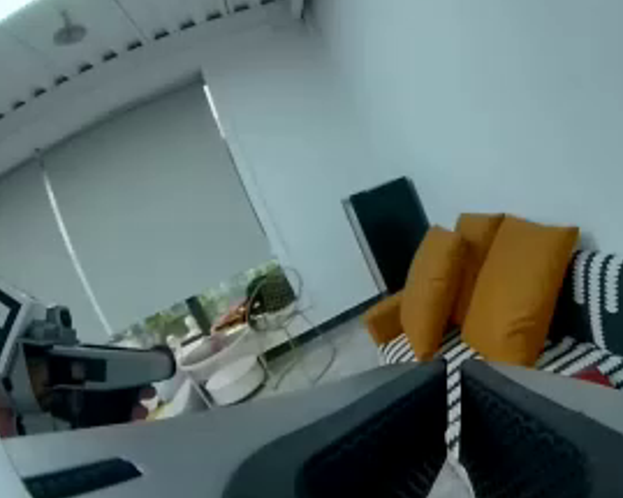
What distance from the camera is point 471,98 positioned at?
1099mm

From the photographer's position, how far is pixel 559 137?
0.76 metres

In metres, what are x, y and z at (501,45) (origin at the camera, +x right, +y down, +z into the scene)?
(0.523, -0.608, 0.822)

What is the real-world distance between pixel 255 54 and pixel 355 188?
4.797 feet

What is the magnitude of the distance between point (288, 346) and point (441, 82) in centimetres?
251.5

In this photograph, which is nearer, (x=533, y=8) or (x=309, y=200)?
(x=533, y=8)

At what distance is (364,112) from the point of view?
2.40m

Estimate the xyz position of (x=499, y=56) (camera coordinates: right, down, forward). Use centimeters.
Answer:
(53.2, -58.7, 85.6)

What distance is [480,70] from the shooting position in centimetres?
97.3

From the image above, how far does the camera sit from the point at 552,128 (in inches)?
30.24

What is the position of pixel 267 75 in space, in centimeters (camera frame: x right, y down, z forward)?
(-44.6, -144.7, 291.9)

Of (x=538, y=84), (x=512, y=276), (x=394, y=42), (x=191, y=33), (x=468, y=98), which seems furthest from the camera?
(x=191, y=33)

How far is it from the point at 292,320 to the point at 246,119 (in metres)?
1.71

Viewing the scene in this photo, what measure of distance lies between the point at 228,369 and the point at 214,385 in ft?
0.53

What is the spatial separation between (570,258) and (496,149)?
1.542ft

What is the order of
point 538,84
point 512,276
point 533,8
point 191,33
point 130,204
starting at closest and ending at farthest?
point 533,8
point 538,84
point 512,276
point 191,33
point 130,204

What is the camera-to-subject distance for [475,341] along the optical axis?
111.2 cm

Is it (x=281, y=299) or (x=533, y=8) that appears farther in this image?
(x=281, y=299)

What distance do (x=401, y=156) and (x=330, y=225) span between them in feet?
3.54

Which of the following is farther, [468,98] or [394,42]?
[394,42]

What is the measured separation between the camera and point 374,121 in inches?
89.89

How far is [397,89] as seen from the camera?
1716 mm

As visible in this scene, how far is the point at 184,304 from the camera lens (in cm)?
337.2
